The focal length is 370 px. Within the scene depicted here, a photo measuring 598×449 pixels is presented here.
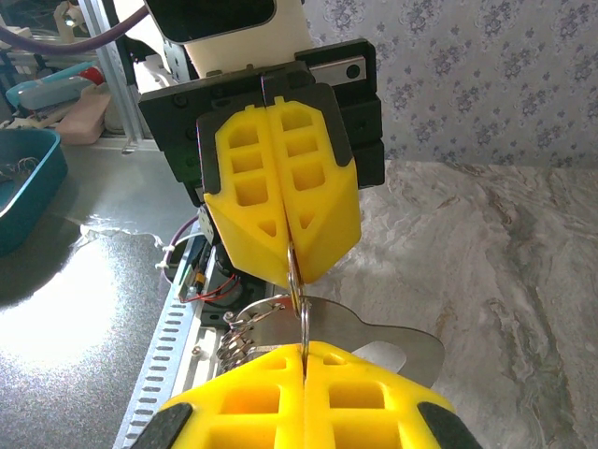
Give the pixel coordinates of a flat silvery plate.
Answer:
(397, 344)

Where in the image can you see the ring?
(296,282)

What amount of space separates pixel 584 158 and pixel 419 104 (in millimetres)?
366

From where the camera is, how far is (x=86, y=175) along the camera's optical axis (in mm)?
614

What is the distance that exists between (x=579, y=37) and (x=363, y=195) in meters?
0.416

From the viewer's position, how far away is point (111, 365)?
385 millimetres

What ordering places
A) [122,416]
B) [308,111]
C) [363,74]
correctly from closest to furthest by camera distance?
[308,111]
[363,74]
[122,416]

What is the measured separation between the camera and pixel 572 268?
1.603 ft

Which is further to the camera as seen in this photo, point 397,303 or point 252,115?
point 397,303

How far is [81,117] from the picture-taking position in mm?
704

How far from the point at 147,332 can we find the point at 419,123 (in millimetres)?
568

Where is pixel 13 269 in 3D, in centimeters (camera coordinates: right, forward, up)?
(-37.3, 47.0, -5.8)

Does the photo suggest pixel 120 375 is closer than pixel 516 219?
Yes

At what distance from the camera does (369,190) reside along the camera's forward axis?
603 millimetres

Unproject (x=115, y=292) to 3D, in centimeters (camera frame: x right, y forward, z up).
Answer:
(-22.9, 44.9, -8.3)

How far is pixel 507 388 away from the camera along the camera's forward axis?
0.373 meters

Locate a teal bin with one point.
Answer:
[23, 186]

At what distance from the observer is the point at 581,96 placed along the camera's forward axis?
0.631 meters

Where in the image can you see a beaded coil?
(239, 339)

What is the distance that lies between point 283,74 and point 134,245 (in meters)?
0.434

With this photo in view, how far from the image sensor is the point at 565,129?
675 millimetres
